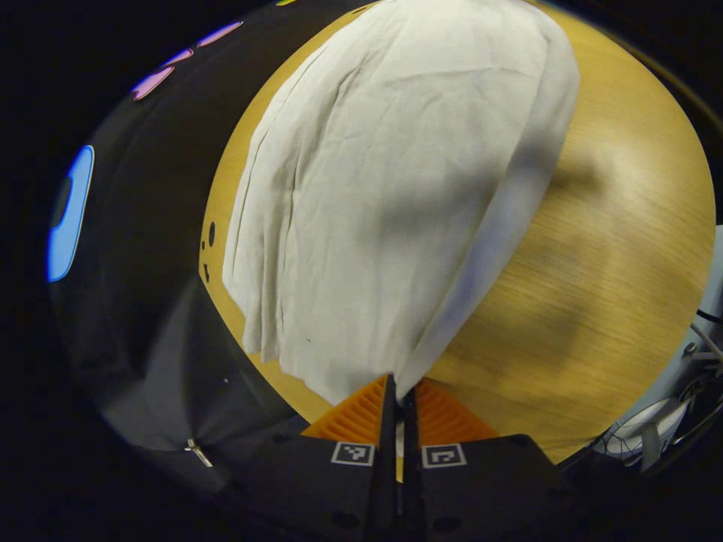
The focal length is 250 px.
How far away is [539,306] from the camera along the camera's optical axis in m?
0.087

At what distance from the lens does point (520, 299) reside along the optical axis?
3.69 inches

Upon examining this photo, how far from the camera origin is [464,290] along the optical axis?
0.351ft

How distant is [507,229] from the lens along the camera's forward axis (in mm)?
92

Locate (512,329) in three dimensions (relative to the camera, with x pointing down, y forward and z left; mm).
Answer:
(32, 96, -71)

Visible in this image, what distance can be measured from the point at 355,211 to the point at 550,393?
173 mm

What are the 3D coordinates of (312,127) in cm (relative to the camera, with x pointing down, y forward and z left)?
(-15.1, 18.6, 5.4)

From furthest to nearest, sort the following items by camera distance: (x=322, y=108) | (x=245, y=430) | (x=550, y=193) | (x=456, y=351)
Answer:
1. (x=245, y=430)
2. (x=322, y=108)
3. (x=456, y=351)
4. (x=550, y=193)

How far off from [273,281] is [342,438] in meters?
0.185

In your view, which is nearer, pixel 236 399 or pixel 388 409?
pixel 388 409

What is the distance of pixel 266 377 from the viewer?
29.7cm

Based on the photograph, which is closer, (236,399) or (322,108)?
(322,108)

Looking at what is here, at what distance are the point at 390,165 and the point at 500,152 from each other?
7.0 cm

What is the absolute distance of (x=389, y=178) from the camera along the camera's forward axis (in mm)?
141

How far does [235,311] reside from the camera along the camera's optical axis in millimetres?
370

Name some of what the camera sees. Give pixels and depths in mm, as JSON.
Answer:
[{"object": "white trousers", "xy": [379, 188], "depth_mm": 146}, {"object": "wooden table", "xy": [605, 248], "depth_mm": 64}]

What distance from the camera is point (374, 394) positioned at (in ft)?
0.378

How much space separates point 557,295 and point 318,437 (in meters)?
0.124
